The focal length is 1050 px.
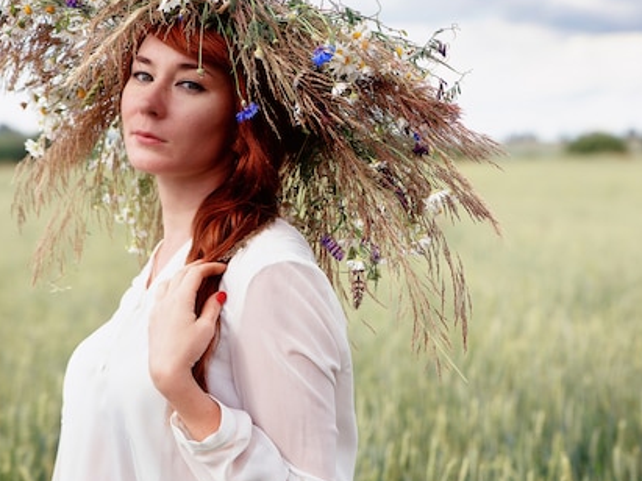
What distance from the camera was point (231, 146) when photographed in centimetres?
212

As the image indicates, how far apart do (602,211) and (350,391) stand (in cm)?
1829

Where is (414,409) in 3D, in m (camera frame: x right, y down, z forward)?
(0.43, 0.77, 4.74)

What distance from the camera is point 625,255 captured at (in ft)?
38.2

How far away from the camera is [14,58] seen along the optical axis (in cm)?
249

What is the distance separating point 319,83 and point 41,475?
2.69 meters

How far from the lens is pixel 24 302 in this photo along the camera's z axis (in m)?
9.26

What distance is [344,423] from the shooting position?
1993mm

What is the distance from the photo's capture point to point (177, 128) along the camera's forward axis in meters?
2.04

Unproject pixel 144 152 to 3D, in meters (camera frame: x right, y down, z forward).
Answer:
(-0.34, -0.17, 2.05)

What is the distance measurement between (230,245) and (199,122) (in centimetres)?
28

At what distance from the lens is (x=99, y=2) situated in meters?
2.29

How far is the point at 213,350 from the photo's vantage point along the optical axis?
184cm

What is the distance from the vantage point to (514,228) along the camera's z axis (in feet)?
50.7

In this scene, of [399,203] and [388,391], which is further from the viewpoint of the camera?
[388,391]

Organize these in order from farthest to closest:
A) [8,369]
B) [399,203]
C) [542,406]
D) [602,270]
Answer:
[602,270]
[8,369]
[542,406]
[399,203]

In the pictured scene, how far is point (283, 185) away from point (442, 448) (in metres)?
1.78

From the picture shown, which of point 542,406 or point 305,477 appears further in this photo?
point 542,406

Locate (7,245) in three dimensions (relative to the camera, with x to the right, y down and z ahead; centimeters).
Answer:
(-472, 8, 1590)

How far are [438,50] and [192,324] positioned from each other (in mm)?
820

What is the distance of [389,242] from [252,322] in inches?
17.3

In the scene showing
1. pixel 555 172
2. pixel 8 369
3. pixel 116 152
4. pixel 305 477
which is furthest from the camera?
pixel 555 172
